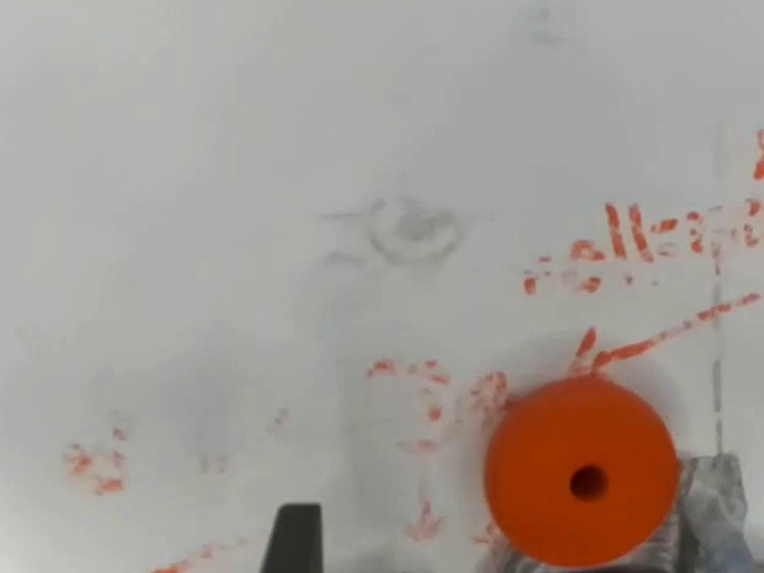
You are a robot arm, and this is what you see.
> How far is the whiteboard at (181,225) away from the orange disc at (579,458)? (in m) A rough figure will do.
about 0.09 metres
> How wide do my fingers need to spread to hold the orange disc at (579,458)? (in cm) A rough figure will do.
about 4 centimetres
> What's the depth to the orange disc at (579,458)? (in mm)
about 171 millimetres
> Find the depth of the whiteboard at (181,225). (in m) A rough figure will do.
about 0.16 metres
